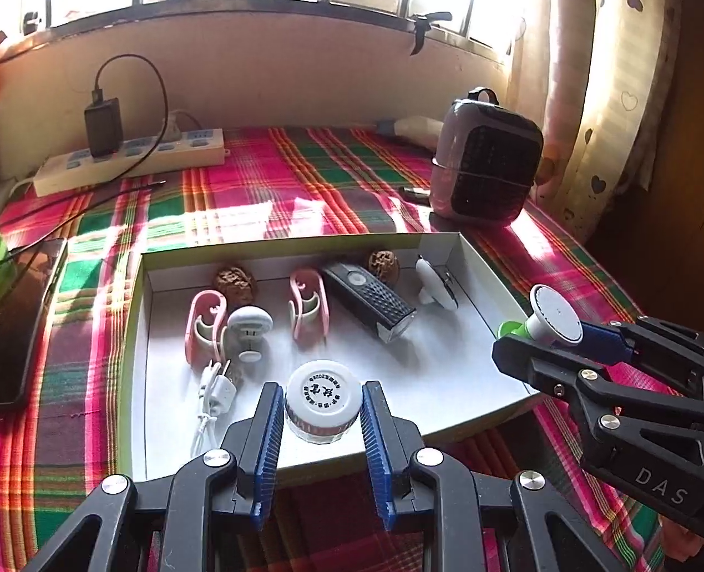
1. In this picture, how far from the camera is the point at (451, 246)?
about 11.0 inches
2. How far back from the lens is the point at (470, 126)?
about 11.2 inches
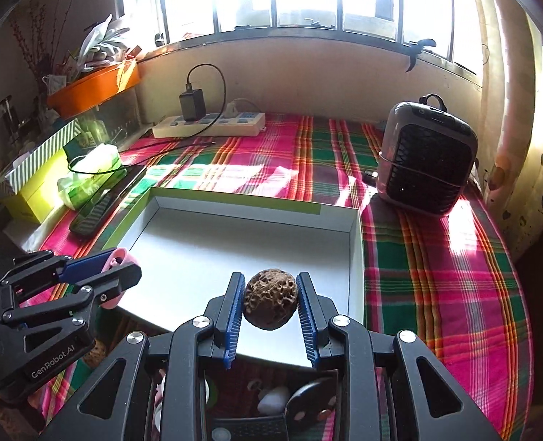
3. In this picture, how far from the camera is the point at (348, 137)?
about 15.9 inches
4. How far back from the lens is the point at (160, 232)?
about 9.3 inches
